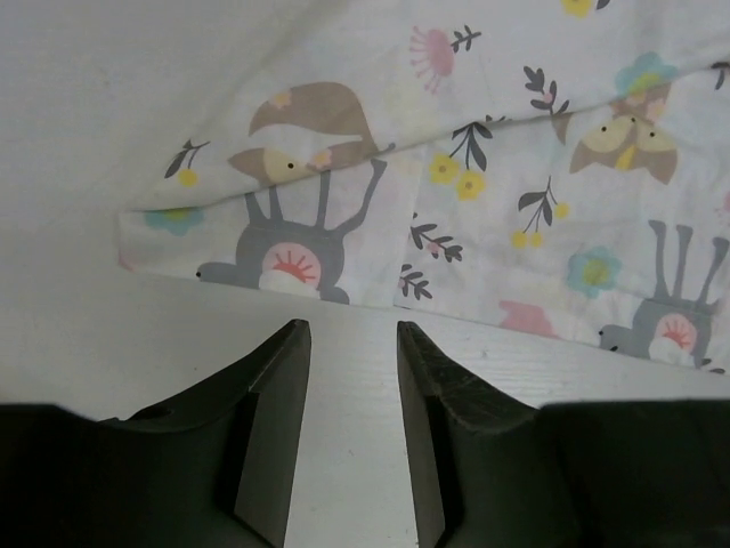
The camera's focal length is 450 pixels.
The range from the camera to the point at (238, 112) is 8 inches.
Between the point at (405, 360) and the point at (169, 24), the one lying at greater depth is the point at (169, 24).
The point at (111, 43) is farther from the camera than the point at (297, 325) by 2 inches.
